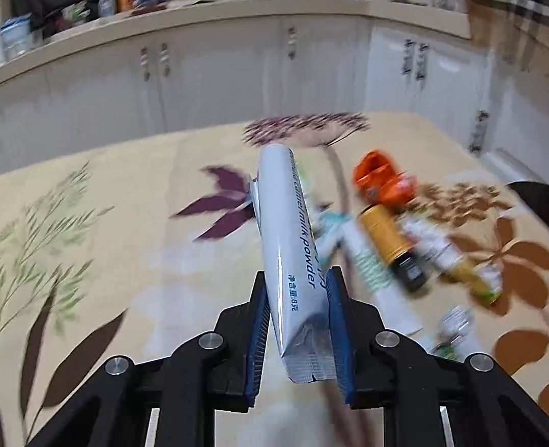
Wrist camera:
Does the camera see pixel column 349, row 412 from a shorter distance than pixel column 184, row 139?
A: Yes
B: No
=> A
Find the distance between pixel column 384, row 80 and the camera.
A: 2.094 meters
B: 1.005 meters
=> B
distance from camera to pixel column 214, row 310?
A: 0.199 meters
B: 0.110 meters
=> A
